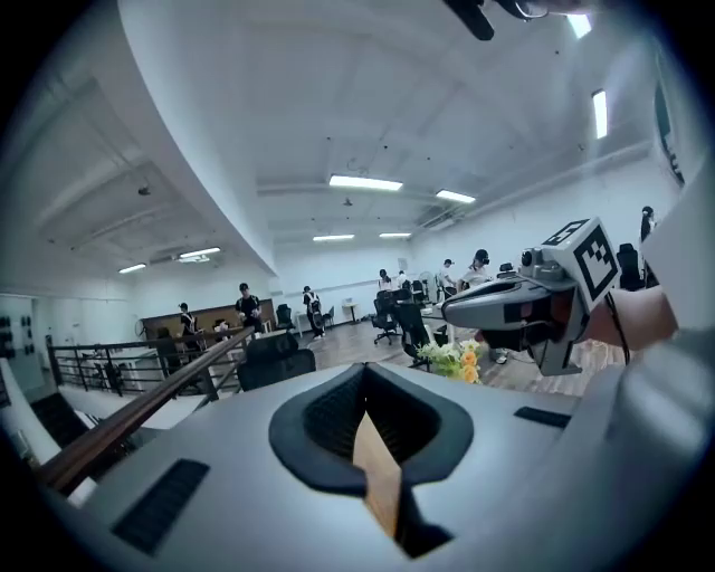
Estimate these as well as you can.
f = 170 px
Which is nearer in depth, the spot at (x=415, y=189) or the spot at (x=343, y=334)?
Answer:
The spot at (x=415, y=189)
Guess how far the spot at (x=362, y=178) is from the lens.
Answer:
224 cm
Q: distance between the spot at (x=268, y=184) and the spot at (x=343, y=334)?
Answer:
423 cm
How far off is the spot at (x=268, y=184) from whoever took this picture?
Answer:
279 cm
